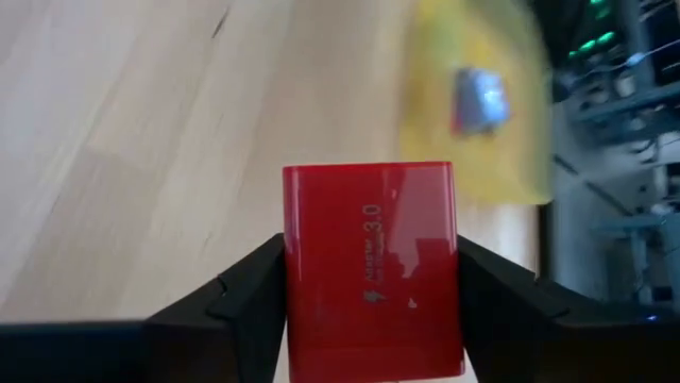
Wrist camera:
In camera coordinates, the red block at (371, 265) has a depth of 8.8 cm.
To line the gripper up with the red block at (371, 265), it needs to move 0.2 cm to the left.
